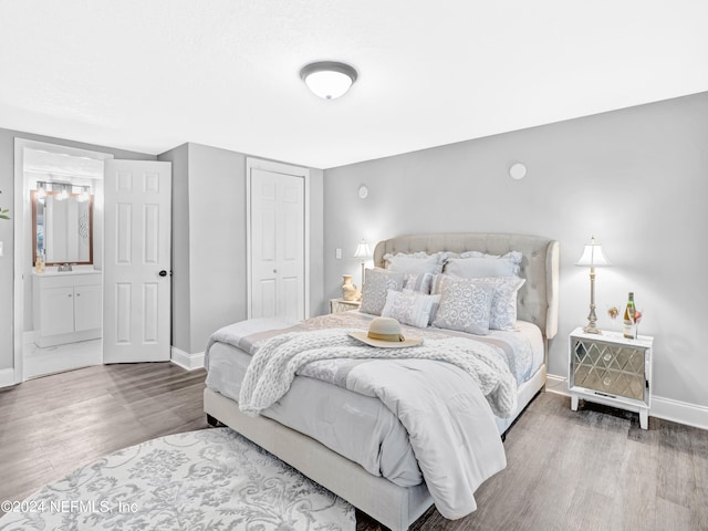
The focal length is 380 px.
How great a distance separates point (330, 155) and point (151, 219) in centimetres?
211

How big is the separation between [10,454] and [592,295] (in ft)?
13.6

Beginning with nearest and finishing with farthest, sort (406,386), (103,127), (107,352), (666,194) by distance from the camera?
(406,386)
(666,194)
(103,127)
(107,352)

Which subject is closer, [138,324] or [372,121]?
[372,121]

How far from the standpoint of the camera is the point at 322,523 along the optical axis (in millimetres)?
1747

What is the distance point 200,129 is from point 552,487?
3.75 metres

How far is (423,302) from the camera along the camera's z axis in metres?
3.07

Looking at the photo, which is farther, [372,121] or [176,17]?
[372,121]

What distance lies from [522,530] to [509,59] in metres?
2.44

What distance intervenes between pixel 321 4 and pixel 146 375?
140 inches

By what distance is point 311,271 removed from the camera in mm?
5211

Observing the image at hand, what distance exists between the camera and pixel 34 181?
16.6 feet

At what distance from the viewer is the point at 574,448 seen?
242cm

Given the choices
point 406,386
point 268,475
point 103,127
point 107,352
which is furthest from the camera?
point 107,352

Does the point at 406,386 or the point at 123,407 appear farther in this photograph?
the point at 123,407

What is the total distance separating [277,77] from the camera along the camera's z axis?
243 cm

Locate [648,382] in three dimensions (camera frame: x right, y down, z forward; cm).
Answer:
(204, 81, 263)

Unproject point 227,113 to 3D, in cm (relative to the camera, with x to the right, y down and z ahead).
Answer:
(-102, -123, 307)

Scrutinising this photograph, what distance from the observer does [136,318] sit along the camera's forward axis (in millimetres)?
4109

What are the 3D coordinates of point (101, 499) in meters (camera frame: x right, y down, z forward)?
(-1.27, 1.17, 1.91)

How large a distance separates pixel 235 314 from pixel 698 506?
3974 mm

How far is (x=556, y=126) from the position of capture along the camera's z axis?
3281 mm

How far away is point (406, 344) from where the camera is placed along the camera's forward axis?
2166 millimetres
